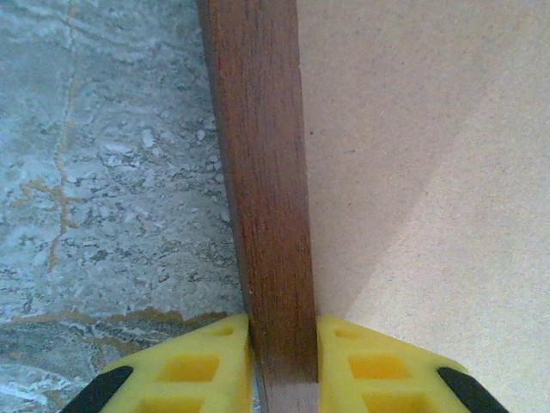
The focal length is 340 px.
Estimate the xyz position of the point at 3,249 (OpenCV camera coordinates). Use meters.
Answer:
(-0.058, 0.009, 0.070)

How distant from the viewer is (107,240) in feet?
0.25

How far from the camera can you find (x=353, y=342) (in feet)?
0.24

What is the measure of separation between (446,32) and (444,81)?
0.01 meters

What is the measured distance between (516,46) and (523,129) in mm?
22

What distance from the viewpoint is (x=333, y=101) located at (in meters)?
0.08

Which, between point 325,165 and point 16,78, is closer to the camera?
point 16,78

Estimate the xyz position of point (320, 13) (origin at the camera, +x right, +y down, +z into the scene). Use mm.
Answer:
(9, -42, 72)

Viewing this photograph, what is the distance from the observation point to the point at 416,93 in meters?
0.08

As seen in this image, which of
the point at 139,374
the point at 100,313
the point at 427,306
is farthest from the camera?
the point at 427,306

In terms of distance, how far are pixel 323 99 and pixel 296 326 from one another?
55 mm

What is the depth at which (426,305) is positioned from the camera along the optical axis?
0.10 m

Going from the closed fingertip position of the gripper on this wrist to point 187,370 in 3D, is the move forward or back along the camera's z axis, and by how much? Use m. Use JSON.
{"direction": "back", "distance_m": 0.022}

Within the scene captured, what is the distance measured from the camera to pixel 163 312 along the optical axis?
86 mm

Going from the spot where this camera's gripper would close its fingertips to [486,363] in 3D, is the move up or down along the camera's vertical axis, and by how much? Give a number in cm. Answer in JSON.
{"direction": "down", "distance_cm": 2.2}

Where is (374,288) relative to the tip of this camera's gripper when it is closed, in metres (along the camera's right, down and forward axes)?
(0.027, -0.011, 0.006)

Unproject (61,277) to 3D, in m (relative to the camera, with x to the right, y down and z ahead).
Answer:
(-0.049, 0.016, 0.075)

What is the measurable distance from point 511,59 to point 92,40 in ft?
0.32

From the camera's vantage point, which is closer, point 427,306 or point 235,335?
point 235,335

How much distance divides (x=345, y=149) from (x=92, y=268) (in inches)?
2.60

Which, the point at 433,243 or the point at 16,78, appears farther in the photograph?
the point at 433,243

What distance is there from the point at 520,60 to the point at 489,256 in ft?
0.19

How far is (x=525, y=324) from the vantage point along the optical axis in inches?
4.69

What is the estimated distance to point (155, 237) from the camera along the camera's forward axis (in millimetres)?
79

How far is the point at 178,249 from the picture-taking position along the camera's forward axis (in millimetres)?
81

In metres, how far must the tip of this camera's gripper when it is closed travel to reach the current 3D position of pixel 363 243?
0.03

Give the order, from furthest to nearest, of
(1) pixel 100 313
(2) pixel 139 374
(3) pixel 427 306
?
(3) pixel 427 306, (1) pixel 100 313, (2) pixel 139 374
